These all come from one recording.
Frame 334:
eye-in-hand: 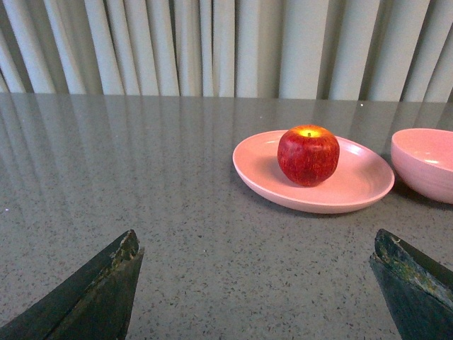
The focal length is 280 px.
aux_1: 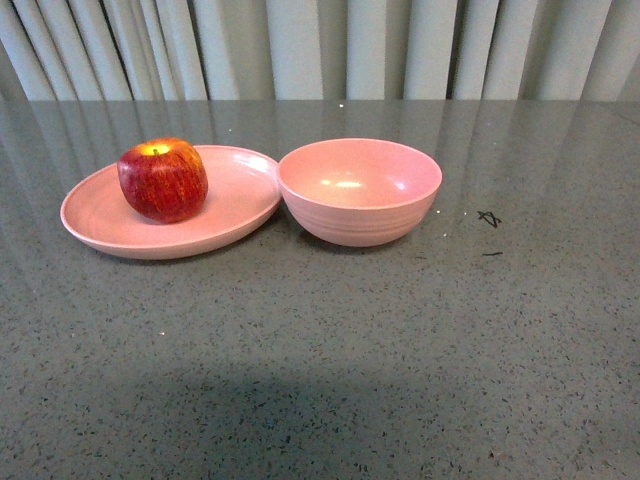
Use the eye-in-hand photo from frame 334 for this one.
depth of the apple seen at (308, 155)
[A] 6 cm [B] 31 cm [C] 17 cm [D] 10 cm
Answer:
[B] 31 cm
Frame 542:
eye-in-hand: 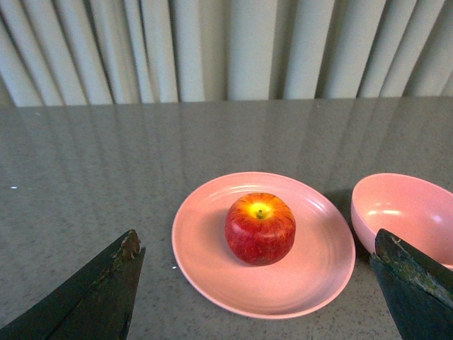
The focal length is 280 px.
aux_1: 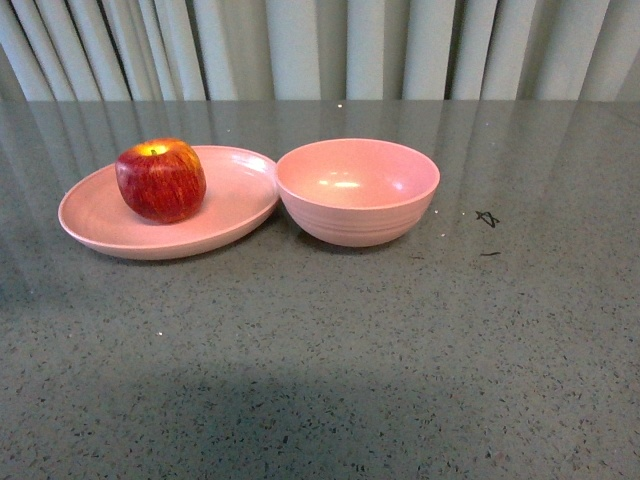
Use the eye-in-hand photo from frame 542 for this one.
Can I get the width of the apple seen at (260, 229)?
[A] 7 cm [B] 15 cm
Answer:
[A] 7 cm
